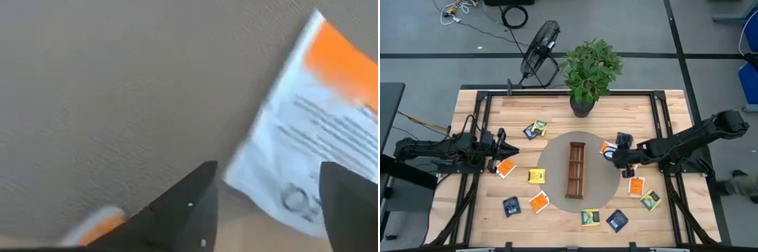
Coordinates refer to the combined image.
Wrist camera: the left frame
Measured at the fingertips, my distance to the orange-and-white sachet at <332, 120> is 1.9 inches.
